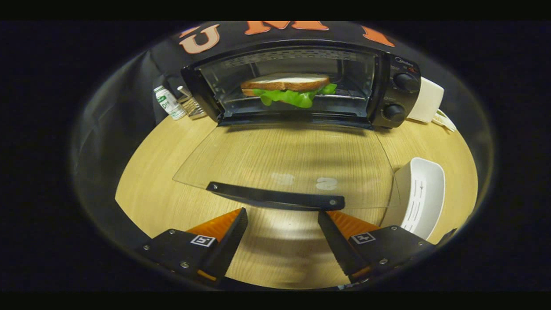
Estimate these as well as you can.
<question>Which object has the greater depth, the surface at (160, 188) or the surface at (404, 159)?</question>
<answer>The surface at (160, 188).</answer>
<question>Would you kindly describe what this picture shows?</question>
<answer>A two-fingered gripper reaches over a wooden table towards an open black toaster oven with a sandwich and green lettuce inside.</answer>
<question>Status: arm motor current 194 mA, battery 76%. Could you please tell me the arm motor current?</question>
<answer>194 mA</answer>
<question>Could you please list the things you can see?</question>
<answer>toaster oven, sandwich, small bottles, white container, table, gripper</answer>
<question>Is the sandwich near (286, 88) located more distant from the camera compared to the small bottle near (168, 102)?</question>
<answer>Nope.</answer>
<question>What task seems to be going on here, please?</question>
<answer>heating a sandwich in a toaster oven</answer>
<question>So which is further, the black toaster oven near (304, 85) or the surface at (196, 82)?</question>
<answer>The surface at (196, 82).</answer>
